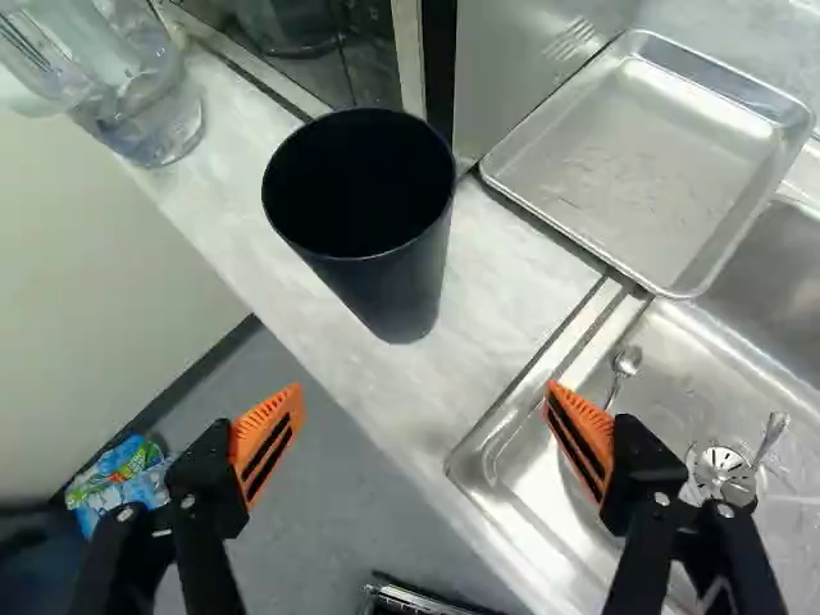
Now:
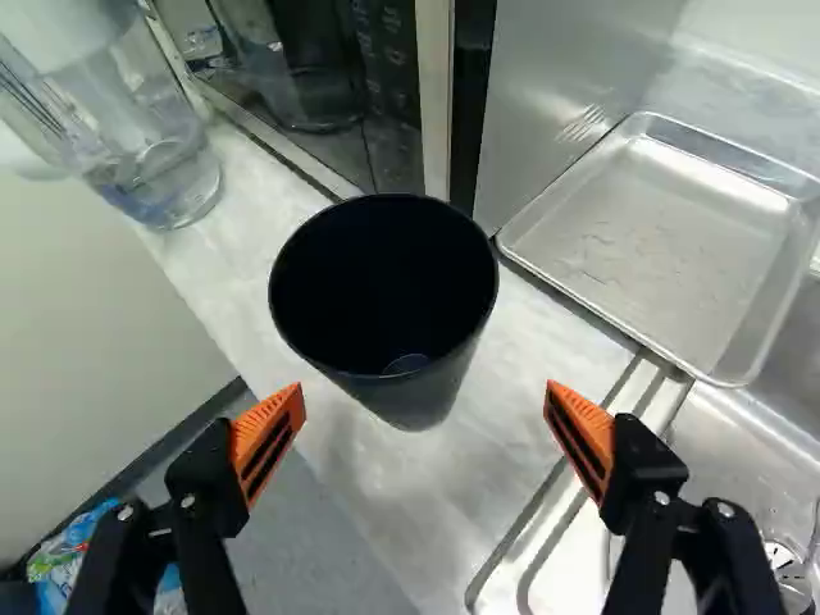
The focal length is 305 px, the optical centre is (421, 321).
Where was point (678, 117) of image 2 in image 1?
[671, 35]
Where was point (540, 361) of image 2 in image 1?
[517, 284]
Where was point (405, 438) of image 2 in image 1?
[394, 350]
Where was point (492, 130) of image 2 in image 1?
[466, 46]
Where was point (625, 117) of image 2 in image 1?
[618, 34]
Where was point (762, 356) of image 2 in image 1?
[716, 272]
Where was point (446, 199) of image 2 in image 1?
[421, 117]
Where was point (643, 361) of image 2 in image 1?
[609, 280]
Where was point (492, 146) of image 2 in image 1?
[468, 64]
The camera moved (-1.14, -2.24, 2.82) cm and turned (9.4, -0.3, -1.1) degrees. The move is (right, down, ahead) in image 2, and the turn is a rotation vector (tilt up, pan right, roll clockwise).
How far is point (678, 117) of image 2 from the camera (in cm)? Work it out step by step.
Same point in image 1: (671, 35)
Lens distortion: too large to triangulate
Estimated depth ≈ 38.9 cm
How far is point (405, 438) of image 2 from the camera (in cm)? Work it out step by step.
Same point in image 1: (394, 350)
Lens distortion: small
With the camera's turn undone = (394, 350) rotated by (-9.4, 0.3, 1.1) degrees = (394, 401)
Parallax in y = 401 - 438 = -37 px
Pixels from centre = 401 - 321 = 80 px
Depth = (focal length × move down - pixels from centre × move ahead) / parallax = (305 × (-2.24) - 80 × 2.82) / (-37) = (-683.2 - 225.6) / (-37) = -908.8 / (-37) = 24.6 cm
